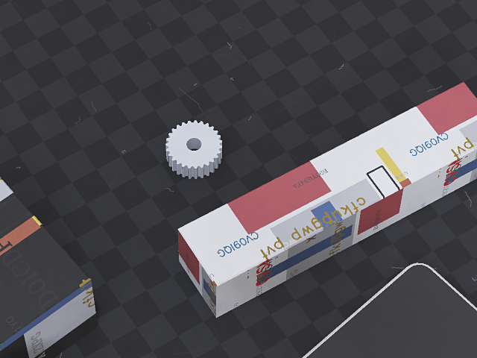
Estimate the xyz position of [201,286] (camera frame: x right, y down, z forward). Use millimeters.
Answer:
(-22, 63, 1007)

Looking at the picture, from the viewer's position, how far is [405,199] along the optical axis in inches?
40.40

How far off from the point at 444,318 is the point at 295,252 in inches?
3.76

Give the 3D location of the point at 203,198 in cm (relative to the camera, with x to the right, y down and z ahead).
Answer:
(-2.1, 1.2, 105.3)

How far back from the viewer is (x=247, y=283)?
996mm

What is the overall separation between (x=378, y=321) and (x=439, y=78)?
183 millimetres

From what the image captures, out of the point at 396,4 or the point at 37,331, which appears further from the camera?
the point at 396,4

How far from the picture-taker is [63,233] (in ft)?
3.41

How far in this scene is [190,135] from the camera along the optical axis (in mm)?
1061

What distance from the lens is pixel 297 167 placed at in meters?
1.02

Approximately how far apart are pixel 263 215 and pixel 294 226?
0.02 meters

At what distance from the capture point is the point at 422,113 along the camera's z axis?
1.04m

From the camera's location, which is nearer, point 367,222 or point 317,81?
point 367,222

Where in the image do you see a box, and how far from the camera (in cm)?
(332, 201), 100.5 cm

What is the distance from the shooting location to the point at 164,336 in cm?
100.5

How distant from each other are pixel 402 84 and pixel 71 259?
262 millimetres

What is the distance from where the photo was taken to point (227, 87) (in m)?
1.09
